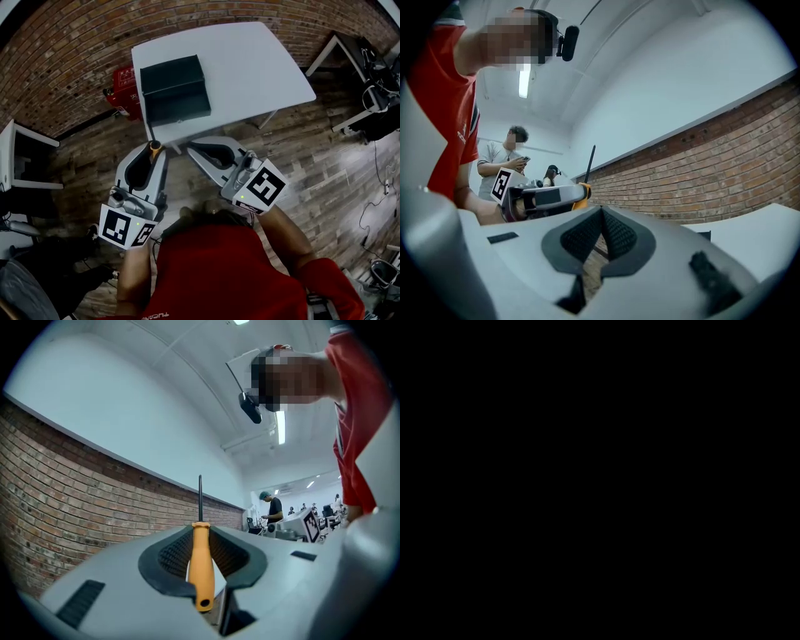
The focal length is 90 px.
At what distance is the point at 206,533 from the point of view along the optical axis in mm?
107

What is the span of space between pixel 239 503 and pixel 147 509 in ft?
8.084

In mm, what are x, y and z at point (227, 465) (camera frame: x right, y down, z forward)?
(706, -379, 2379)

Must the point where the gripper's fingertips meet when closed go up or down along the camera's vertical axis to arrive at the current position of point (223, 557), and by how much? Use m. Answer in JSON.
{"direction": "down", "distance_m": 0.022}

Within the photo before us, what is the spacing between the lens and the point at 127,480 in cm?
69.6

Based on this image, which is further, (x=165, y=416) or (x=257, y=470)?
(x=257, y=470)

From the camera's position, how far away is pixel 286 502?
3.506 m

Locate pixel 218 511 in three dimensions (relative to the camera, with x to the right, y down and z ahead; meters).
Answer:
(0.348, 0.619, 1.774)

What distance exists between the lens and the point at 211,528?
10.3cm

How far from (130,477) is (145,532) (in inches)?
19.91

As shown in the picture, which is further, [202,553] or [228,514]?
[228,514]

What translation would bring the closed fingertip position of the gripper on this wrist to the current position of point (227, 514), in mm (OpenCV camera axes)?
(629, 748, 1982)

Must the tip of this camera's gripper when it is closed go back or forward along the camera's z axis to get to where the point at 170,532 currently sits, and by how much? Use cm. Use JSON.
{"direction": "back", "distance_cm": 2.0}

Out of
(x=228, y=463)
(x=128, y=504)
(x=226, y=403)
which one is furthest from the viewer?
(x=228, y=463)

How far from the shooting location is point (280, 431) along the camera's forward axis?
70.19 inches

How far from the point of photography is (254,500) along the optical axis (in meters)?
3.555

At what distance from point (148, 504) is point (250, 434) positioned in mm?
2475

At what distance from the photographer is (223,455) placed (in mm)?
2310

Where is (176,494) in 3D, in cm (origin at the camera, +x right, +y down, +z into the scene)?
(-27.1, 17.0, 110.3)

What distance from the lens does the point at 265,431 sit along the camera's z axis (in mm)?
1770

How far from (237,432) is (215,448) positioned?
967 mm

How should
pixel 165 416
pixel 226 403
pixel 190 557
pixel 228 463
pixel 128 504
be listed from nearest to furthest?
pixel 190 557 → pixel 128 504 → pixel 165 416 → pixel 226 403 → pixel 228 463

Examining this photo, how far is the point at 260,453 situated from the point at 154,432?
3335mm

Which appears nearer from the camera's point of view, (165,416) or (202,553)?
(202,553)

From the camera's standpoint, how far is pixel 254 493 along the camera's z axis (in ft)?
12.030

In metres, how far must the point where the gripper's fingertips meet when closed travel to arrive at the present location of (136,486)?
0.860

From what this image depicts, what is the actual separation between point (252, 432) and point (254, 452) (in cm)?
109.6
